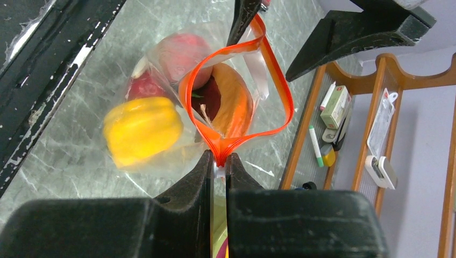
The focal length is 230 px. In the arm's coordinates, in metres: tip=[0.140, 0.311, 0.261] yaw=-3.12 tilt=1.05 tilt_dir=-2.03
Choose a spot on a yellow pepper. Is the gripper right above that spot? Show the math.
Yellow pepper: pixel (143, 128)
Spot straight below the gripper: (147, 145)
Error right in the picture ≈ -0.005 m
Error up in the picture ≈ 0.018 m
Picture right, in the arm's axes = (cos(yaw), sin(yaw)) = (cos(-3.12), sin(-3.12)) = (-1.000, -0.022)
Picture up, in the arm's axes = (-sin(yaw), cos(yaw)) = (0.022, -1.000)
Move = error right × picture right + error up × picture up = -0.005 × (-1.000, -0.022) + 0.018 × (0.022, -1.000) = (0.005, -0.018) m
Target = tip + move = (0.140, 0.311) + (0.005, -0.018) = (0.145, 0.293) m
Distance to move = √(0.005² + (-0.018)²) = 0.019 m
Lined up (within 0.02 m)? 0.019 < 0.02, so yes
